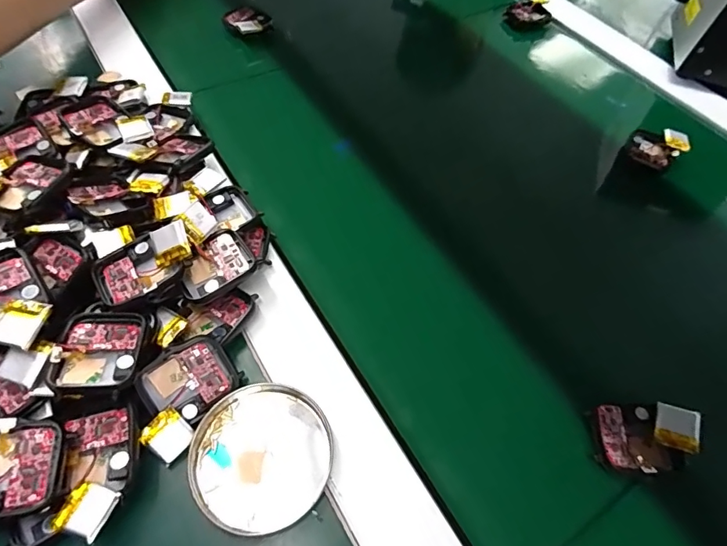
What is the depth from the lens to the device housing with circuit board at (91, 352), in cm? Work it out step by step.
Opposite edges: (60, 343), (143, 343)
Physical size parallel to the image plane ≈ 4.0 cm
Size in the image = 143 − 60 = 83 px
Focal length ≈ 440 px
Distance from the camera = focal length × physical size / size in the image = 440 × 4.0 / 83 = 21.2 cm
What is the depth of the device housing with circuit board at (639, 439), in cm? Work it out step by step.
Opposite edges: (595, 440), (701, 438)
Physical size parallel to the image plane ≈ 5.5 cm
Size in the image = √((701 − 595)² + (440 − 438)²) = 106 px
Distance from the camera = focal length × physical size / size in the image = 440 × 5.5 / 106 = 22.8 cm
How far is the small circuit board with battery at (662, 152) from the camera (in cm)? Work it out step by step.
Opposite edges: (625, 148), (691, 148)
Physical size parallel to the image plane ≈ 5.5 cm
Size in the image = 691 − 625 = 66 px
Distance from the camera = focal length × physical size / size in the image = 440 × 5.5 / 66 = 36.7 cm
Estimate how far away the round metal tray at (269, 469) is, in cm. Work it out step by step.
Opposite edges: (260, 383), (260, 536)
Physical size parallel to the image plane ≈ 7.5 cm
Size in the image = 536 − 383 = 153 px
Distance from the camera = focal length × physical size / size in the image = 440 × 7.5 / 153 = 21.6 cm
